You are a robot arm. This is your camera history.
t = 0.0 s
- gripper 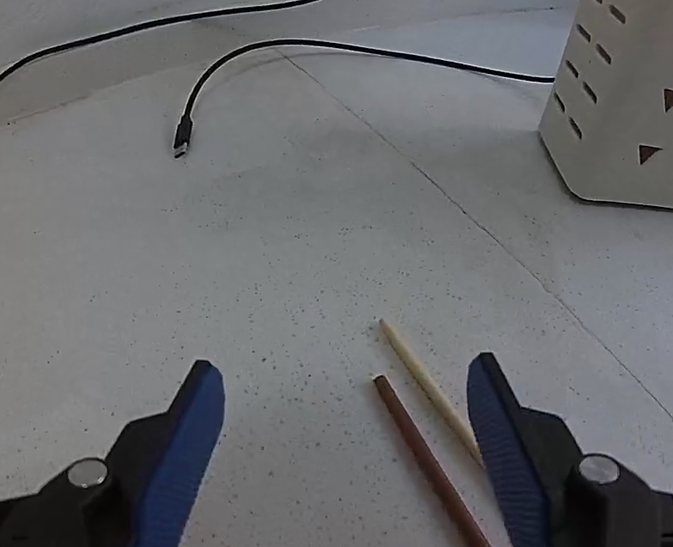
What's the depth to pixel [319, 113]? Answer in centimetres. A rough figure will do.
32
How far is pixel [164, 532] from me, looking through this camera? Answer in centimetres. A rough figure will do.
8
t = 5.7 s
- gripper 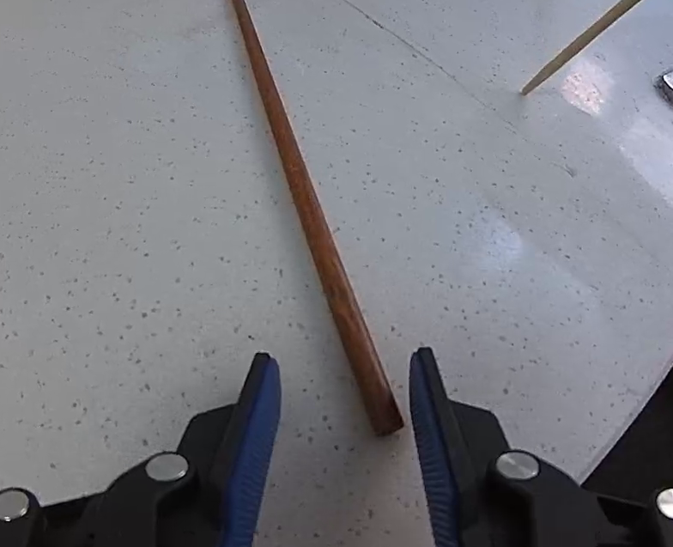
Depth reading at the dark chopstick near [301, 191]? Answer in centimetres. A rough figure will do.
17
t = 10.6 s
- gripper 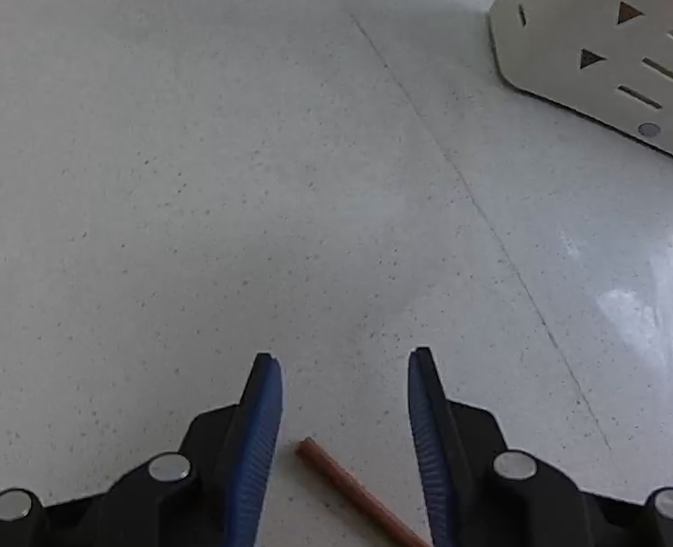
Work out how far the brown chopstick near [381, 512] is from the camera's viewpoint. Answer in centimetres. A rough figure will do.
16
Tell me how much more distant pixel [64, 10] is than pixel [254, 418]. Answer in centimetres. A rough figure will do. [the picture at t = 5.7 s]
13
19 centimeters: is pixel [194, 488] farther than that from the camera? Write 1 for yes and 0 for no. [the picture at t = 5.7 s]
0
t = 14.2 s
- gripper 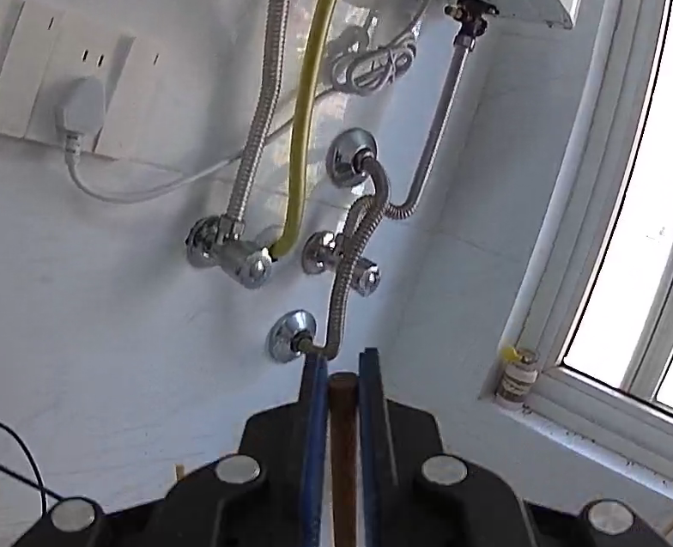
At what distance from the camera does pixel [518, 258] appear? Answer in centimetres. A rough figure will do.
65
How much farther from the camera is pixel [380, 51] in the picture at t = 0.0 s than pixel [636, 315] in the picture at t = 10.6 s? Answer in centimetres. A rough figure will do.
15
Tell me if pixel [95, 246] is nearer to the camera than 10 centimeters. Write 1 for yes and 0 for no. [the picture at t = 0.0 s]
0
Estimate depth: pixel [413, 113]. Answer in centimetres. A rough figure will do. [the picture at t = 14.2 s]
59
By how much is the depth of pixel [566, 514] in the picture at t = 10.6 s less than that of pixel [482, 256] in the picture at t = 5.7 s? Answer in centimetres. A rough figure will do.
10
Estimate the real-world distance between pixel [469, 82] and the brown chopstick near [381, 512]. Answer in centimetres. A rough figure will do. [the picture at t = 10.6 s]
22
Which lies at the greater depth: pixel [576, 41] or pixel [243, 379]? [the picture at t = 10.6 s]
pixel [576, 41]
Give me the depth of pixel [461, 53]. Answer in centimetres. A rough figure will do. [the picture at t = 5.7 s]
23
